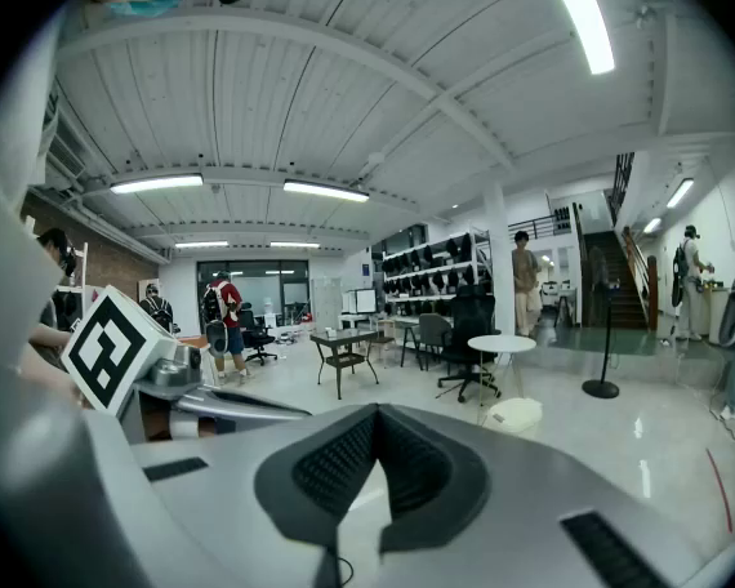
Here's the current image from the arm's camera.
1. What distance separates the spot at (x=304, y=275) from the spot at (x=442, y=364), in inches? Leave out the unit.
172
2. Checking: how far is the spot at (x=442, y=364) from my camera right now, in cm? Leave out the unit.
262
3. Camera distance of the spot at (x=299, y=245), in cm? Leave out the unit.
496
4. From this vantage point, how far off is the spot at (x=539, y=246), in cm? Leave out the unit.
589
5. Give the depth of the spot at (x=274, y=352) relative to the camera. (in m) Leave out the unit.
3.97
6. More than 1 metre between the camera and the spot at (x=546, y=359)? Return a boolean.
true
